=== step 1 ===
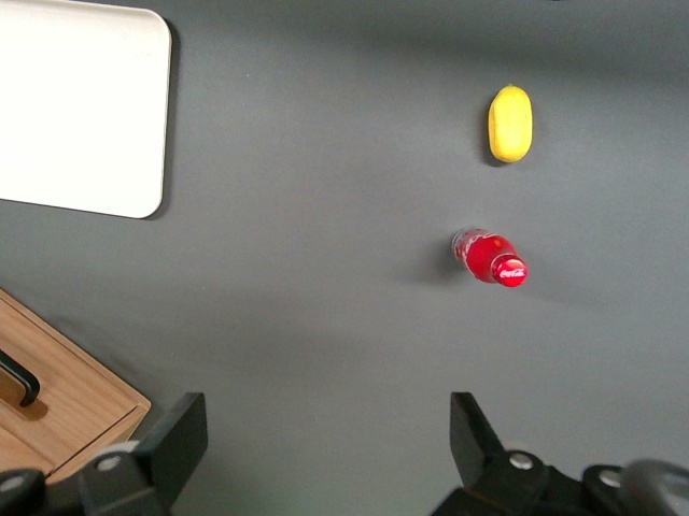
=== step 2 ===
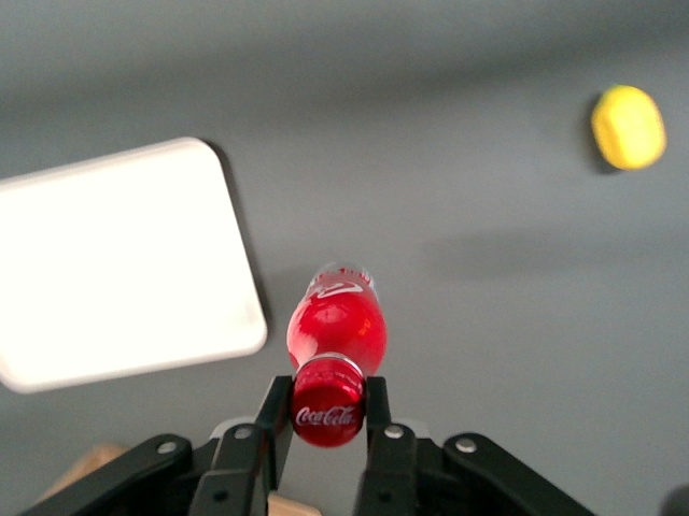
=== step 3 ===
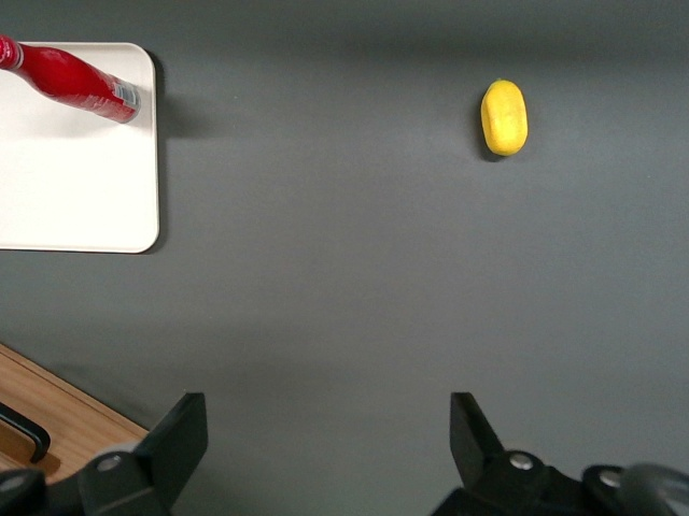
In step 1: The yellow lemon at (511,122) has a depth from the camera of 18 inches.
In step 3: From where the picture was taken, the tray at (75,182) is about 21 inches away.
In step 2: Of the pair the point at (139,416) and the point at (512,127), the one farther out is the point at (139,416).
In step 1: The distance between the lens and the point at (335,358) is 22 inches.
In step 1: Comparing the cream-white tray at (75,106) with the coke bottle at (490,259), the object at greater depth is the cream-white tray.
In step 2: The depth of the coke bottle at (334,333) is 7 inches.
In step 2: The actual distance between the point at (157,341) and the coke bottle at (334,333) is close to 17 inches.
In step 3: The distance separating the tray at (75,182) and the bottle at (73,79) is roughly 7 inches.
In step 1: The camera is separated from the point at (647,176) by 20 inches.
